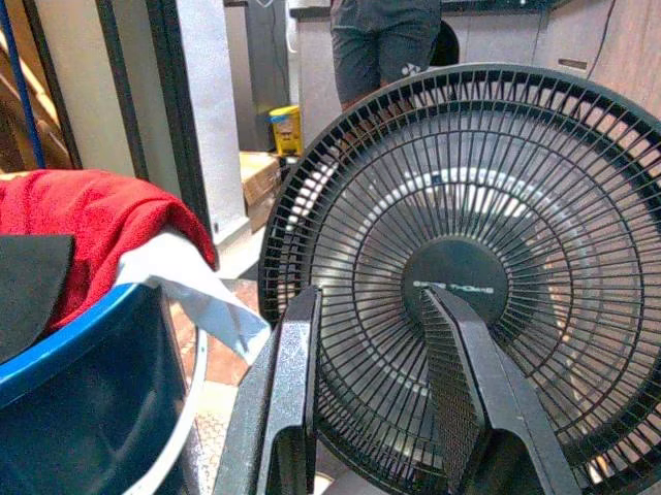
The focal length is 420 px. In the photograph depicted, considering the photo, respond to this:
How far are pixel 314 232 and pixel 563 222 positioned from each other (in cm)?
18.9

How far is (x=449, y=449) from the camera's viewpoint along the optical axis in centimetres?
8.3

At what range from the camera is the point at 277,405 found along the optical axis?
0.232 feet

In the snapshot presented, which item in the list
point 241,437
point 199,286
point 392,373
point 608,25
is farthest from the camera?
point 608,25

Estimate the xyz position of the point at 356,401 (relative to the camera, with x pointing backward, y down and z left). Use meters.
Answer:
(-0.348, 0.134, -0.024)

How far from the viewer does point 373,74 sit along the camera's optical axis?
48.38 inches

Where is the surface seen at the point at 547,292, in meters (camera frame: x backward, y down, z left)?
(-0.300, 0.037, -0.158)

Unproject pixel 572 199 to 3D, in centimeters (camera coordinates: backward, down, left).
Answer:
(-29.5, -3.0, -17.4)

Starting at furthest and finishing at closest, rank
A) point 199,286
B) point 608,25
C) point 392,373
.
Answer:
point 608,25, point 392,373, point 199,286

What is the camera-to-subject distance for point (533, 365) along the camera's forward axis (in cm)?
30.5

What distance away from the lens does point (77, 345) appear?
211 millimetres

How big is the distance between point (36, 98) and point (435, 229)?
119.6 centimetres

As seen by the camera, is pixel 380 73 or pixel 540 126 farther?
pixel 380 73

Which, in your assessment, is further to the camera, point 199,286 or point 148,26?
point 148,26

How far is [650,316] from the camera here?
0.283 m

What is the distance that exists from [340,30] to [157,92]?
1.804ft

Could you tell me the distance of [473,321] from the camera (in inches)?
3.51

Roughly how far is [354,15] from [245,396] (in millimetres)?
1274

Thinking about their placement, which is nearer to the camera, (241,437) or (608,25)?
(241,437)

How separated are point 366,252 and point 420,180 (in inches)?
2.82

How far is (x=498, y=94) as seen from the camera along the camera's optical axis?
1.002 ft

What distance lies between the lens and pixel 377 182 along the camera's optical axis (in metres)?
0.336
